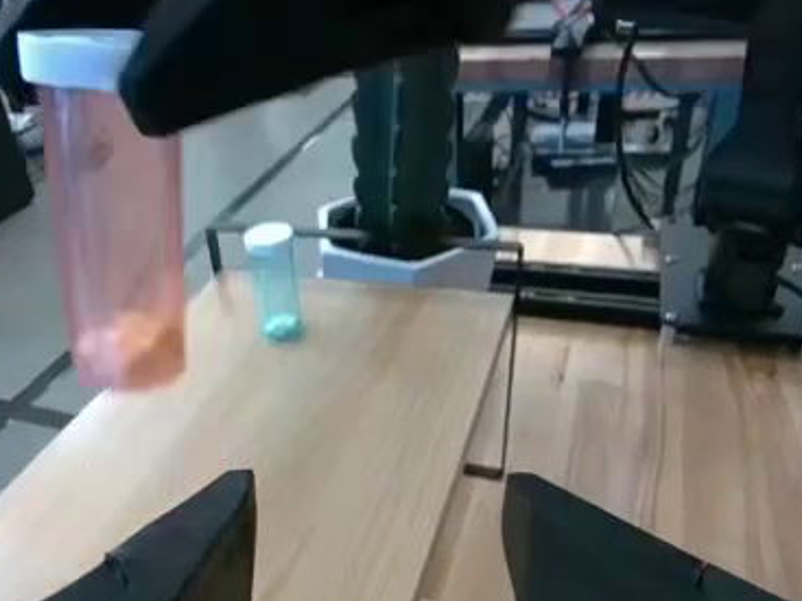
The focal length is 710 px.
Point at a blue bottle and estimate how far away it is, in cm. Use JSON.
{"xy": [267, 239], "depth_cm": 37.7}
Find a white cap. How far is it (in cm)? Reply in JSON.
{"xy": [77, 51], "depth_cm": 9.8}
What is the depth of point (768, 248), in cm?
55.8
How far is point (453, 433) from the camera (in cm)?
32.0
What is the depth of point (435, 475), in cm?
30.0
